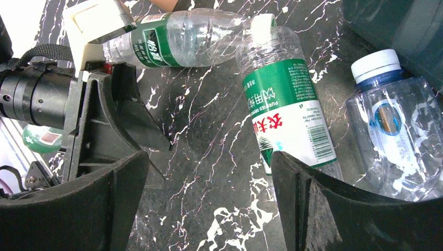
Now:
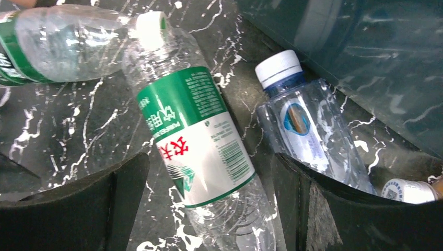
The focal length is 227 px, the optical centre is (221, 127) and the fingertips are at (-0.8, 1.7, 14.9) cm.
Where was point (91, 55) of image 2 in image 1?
[208, 48]
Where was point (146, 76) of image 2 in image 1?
[253, 64]
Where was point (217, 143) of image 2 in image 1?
[307, 123]
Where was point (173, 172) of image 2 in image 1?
[264, 144]
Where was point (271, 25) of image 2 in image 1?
[370, 28]
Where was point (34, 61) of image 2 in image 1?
[172, 49]
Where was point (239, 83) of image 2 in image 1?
[331, 80]
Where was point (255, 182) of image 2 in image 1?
[335, 166]
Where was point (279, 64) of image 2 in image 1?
[378, 60]
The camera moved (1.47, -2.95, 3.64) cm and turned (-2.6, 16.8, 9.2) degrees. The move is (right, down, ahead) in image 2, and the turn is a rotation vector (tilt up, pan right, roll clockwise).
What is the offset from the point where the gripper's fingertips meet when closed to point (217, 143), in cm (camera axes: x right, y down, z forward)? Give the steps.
In image 1: (307, 123)
Lens distortion: small
With the camera's turn undone = (307, 123) rotated by (2.6, -16.8, -9.2) degrees = (235, 105)
Disparity in y = 105 - 143 = -38 px
Pixels from centre = 105 - 127 = -22 px
Depth = (focal length × move down - pixels from centre × move ahead) / disparity = (227 × (-2.95) - (-22) × 3.64) / (-38) = (-669.65 - (-80.08)) / (-38) = -589.57 / (-38) = 15.5 cm
Right of the camera = (x - centre x) × depth / focal length = (217 - 221) × 15.5 / 227 = -0.3 cm
Down from the camera = (y - centre y) × depth / focal length = (143 - 127) × 15.5 / 227 = 1.1 cm
Offset = (right, down, depth) - fingertips = (-0.3, 1.1, 15.5) - (-0.8, 1.7, 14.9) = (0.5, -0.6, 0.6) cm
Would closing now pinch that exact spot? maybe
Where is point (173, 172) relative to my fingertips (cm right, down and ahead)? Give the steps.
In image 1: (264, 144)
Lens distortion: small
With the camera's turn undone = (264, 144) rotated by (2.6, -16.8, -9.2) degrees = (198, 132)
Disparity in y = 132 - 172 = -40 px
Pixels from centre = 132 - 127 = 5 px
Depth = (focal length × move down - pixels from centre × move ahead) / disparity = (227 × (-2.95) - 5 × 3.64) / (-40) = (-669.65 - 18.2) / (-40) = -687.85 / (-40) = 17.2 cm
Right of the camera = (x - centre x) × depth / focal length = (173 - 221) × 17.2 / 227 = -3.6 cm
Down from the camera = (y - centre y) × depth / focal length = (172 - 127) × 17.2 / 227 = 3.4 cm
Offset = (right, down, depth) - fingertips = (-3.6, 3.4, 17.2) - (-0.8, 1.7, 14.9) = (-2.8, 1.7, 2.3) cm
Would closing now pinch that exact spot? no
